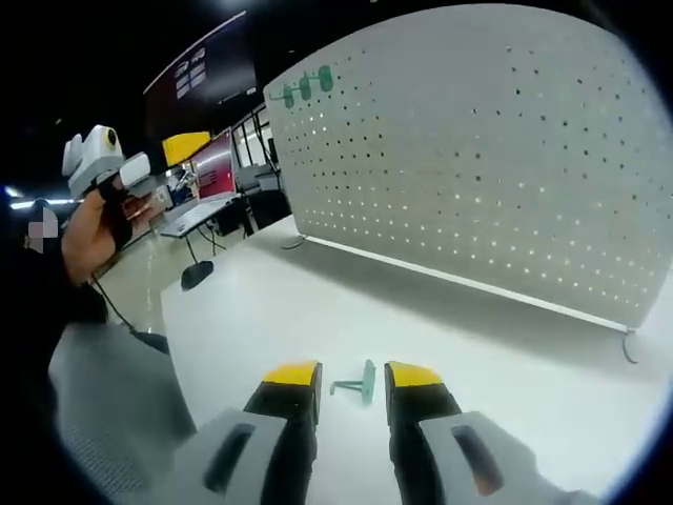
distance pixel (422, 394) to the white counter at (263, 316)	28.5 centimetres
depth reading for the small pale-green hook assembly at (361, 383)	19.6 centimetres
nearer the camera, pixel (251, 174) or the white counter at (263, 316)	The white counter at (263, 316)
